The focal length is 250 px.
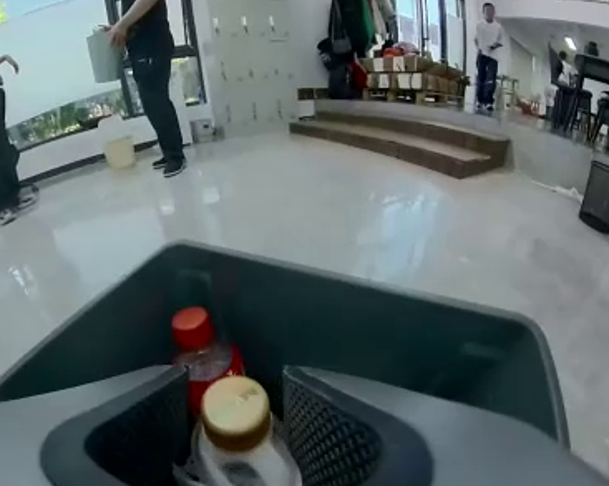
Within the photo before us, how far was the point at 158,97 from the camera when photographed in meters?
1.24

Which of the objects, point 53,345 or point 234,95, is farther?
point 234,95

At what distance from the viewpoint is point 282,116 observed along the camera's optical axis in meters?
2.66

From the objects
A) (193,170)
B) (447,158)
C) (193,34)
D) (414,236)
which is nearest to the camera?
(414,236)

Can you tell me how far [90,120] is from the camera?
2.01m

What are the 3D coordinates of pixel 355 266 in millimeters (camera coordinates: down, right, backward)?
(58, 129, -641)

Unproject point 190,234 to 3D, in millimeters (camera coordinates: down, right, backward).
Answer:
(-27, -371, -760)

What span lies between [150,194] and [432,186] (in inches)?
54.10

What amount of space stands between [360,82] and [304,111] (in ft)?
2.61

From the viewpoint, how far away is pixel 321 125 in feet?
7.08

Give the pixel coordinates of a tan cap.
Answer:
(236, 410)

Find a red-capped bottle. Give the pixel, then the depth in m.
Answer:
[193, 335], 0.167 m

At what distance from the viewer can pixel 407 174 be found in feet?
4.21

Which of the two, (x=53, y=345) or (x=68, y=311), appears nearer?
(x=53, y=345)

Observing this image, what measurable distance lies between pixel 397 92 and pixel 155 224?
275.1 centimetres

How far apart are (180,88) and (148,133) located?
73.5cm

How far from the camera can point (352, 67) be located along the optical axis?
272.0cm

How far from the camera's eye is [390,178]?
1225 millimetres

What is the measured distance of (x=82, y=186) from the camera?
4.455 ft
